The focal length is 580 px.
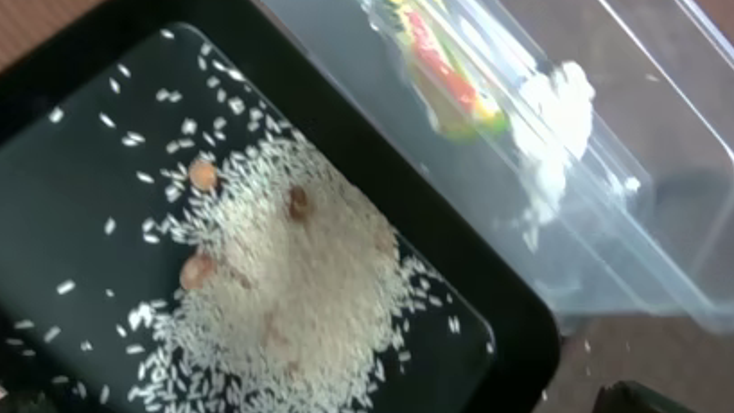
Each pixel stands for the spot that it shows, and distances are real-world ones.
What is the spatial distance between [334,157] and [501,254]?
0.111 m

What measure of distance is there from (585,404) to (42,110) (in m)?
0.334

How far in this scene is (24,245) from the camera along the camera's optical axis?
245mm

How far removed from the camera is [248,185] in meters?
0.295

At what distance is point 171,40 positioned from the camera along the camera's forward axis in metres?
0.299

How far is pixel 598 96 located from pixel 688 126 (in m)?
0.056

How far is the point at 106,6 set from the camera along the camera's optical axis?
0.257 metres

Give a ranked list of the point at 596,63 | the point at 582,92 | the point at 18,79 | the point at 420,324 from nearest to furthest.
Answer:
the point at 18,79, the point at 420,324, the point at 582,92, the point at 596,63

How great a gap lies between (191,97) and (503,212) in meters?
0.174

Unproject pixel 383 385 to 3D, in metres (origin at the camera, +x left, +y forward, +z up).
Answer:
(-0.008, 0.297, -0.091)

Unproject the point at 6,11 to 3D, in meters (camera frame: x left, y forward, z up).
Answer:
(0.175, 0.269, 0.094)

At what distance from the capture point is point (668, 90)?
14.00 inches

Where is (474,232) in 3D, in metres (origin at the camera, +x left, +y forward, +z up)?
(-0.056, 0.312, -0.014)

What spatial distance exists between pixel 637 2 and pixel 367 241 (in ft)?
0.659

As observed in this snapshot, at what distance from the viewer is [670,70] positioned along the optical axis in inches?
13.66

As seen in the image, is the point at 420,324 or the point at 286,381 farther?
the point at 420,324

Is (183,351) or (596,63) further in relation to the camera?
(596,63)

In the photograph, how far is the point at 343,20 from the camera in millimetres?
288

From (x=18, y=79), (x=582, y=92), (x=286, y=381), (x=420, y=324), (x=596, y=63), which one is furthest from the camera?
(x=596, y=63)

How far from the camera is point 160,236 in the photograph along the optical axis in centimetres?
27.0

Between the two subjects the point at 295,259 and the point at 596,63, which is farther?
the point at 596,63

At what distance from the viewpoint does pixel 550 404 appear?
33.7cm

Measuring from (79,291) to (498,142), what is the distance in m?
0.201
